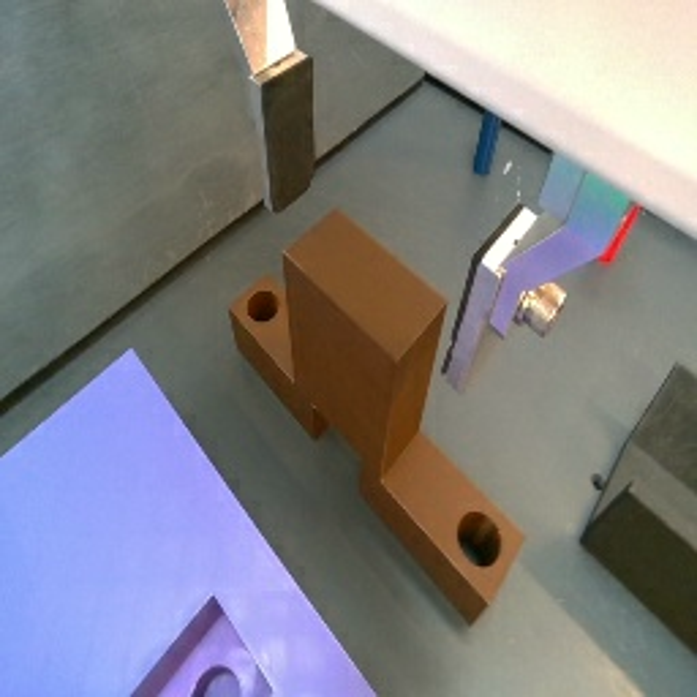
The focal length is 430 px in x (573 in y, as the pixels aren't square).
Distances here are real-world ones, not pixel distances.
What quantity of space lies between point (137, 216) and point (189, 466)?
166 mm

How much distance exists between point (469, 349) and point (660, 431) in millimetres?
173

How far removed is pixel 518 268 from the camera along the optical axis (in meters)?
0.107

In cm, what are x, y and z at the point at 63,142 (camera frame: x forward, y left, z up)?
(26.0, 17.0, 9.7)

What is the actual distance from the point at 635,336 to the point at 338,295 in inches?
9.14

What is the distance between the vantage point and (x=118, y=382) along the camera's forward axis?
7.71 inches

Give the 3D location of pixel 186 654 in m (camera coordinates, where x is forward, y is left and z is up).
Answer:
(0.161, 0.058, -0.086)

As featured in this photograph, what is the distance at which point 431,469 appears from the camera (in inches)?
8.04

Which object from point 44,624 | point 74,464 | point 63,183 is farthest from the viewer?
point 63,183

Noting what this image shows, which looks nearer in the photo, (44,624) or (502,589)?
(44,624)

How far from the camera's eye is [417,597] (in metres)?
0.205

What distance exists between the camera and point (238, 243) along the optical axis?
0.322 meters

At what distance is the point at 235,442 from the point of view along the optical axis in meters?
0.244

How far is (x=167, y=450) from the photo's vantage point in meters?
0.180

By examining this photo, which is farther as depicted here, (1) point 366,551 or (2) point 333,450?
(2) point 333,450

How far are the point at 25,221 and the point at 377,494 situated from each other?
23.6 cm

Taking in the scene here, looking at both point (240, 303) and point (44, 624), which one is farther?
point (240, 303)

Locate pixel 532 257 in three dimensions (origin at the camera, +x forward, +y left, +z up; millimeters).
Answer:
(103, -47, 17)

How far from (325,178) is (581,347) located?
0.218 m

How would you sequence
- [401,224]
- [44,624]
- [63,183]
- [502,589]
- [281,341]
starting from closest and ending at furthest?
1. [44,624]
2. [502,589]
3. [281,341]
4. [63,183]
5. [401,224]

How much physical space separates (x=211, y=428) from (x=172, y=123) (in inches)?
6.50

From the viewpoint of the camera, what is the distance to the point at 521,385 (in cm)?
26.3

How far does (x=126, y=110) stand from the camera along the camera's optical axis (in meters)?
0.279
